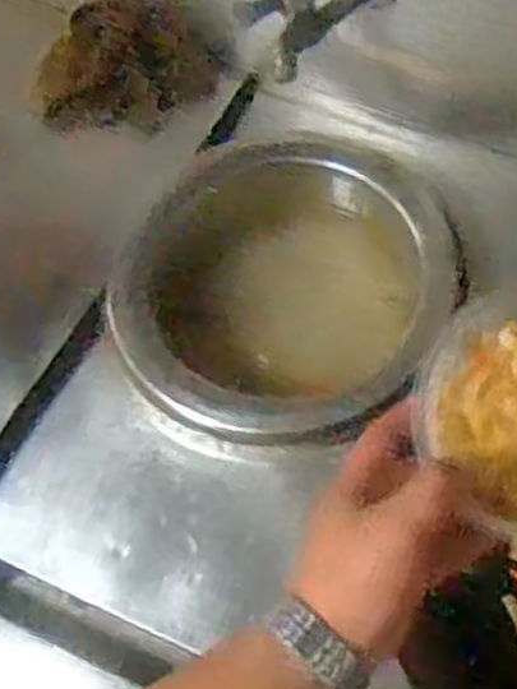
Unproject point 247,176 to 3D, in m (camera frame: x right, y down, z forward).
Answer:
(-0.009, -0.160, 0.921)

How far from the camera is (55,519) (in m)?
0.788

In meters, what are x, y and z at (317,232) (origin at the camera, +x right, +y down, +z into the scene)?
(0.061, -0.112, 0.965)

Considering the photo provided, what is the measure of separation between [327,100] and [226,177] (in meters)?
0.134

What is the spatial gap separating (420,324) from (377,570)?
415 mm

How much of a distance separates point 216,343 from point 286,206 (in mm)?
197

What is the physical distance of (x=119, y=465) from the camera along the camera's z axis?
31.41 inches

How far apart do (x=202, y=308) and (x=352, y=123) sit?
27.4cm

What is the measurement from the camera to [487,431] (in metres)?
0.494

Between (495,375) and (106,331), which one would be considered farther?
(106,331)

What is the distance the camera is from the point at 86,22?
956 mm

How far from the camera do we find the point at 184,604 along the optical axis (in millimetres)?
790

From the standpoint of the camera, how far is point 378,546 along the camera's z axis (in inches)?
17.40

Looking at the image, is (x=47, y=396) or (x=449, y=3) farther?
(x=449, y=3)

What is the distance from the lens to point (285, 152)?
0.932 metres

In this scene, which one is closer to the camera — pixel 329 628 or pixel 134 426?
pixel 329 628

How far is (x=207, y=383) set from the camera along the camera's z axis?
815 millimetres

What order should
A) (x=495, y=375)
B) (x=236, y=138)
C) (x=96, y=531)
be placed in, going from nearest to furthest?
(x=495, y=375)
(x=96, y=531)
(x=236, y=138)

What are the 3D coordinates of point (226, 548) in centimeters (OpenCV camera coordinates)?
(-2.4, 16.8, 80.0)

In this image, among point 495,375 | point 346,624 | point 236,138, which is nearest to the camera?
point 346,624

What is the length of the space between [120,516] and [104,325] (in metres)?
0.158

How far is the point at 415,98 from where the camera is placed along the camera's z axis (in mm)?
958

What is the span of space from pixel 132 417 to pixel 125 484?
0.177 ft
